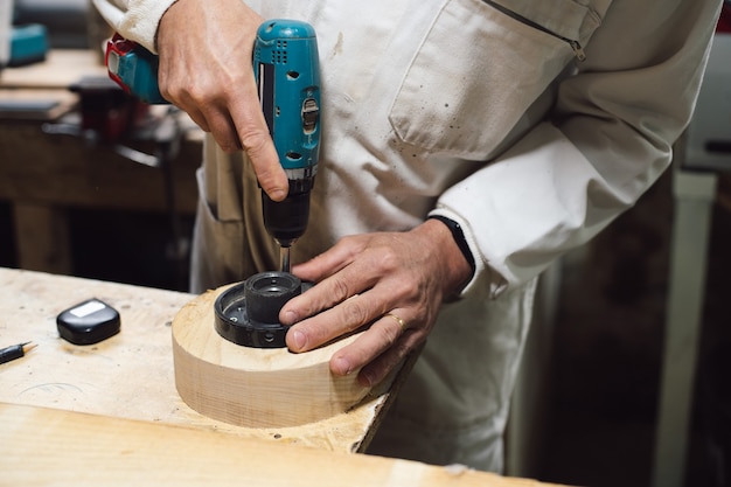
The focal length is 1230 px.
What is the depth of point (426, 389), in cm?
125.4
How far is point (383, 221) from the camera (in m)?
1.145
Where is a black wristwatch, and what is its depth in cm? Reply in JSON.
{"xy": [458, 238], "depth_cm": 110.2}
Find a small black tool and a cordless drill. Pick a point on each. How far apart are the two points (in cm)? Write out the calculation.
Small black tool: at (88, 322), depth ≈ 103.6 cm
Cordless drill: at (279, 109), depth ≈ 100.3 cm
Gap in the image plane ≈ 24.2 cm
Depth gap = 103.6 - 100.3 = 3.3 cm
Distance = √(gap in the image plane² + depth gap²) = √(24.2² + 3.3²) = 24.4 cm
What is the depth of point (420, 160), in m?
1.110
